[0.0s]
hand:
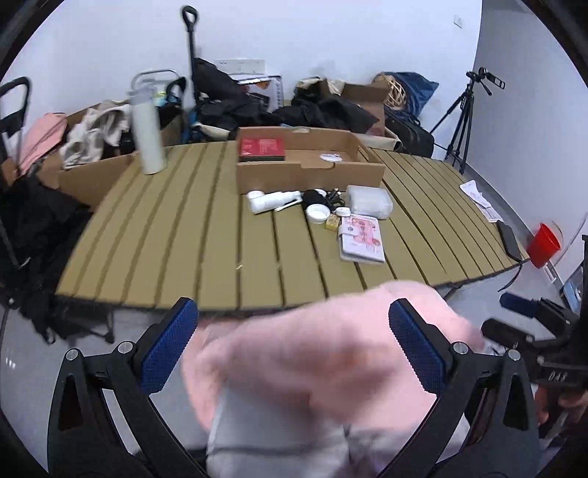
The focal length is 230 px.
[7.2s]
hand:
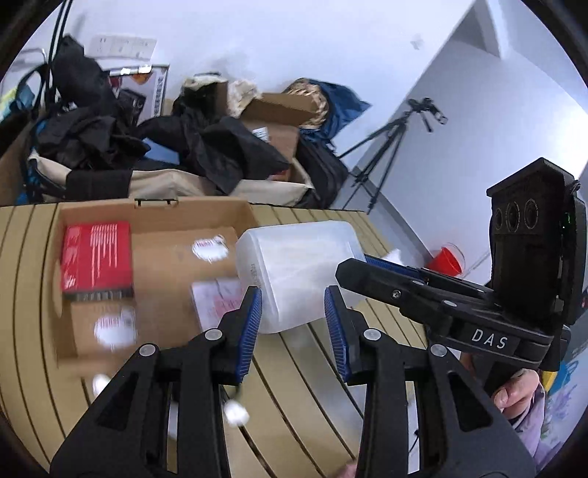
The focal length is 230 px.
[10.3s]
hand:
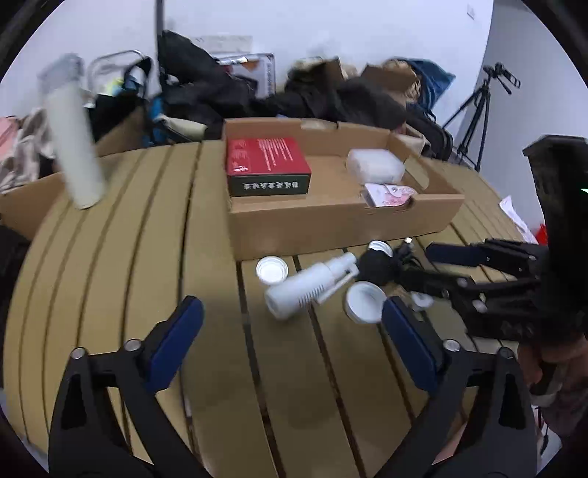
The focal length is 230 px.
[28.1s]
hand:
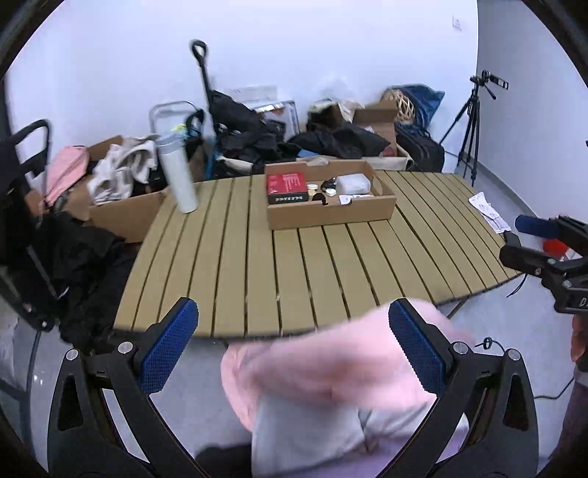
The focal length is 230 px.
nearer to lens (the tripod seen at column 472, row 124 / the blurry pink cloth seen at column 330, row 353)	The blurry pink cloth.
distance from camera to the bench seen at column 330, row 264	45.2 cm.
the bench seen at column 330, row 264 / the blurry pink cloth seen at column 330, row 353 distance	21.6 cm.
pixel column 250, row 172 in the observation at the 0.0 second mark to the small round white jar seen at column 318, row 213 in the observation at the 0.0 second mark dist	14.8 cm.
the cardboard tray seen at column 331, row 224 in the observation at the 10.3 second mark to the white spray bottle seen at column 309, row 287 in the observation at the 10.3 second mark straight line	6.4 cm.
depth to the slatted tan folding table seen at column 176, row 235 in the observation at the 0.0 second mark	34.9 cm.
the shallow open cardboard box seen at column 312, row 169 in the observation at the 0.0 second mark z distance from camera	42.7 cm.
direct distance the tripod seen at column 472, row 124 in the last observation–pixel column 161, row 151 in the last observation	159.9 cm.
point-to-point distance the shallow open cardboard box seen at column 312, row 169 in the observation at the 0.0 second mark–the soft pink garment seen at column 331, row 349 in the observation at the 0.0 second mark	33.7 cm.
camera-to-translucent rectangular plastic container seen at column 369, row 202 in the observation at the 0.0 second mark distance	40.6 cm.
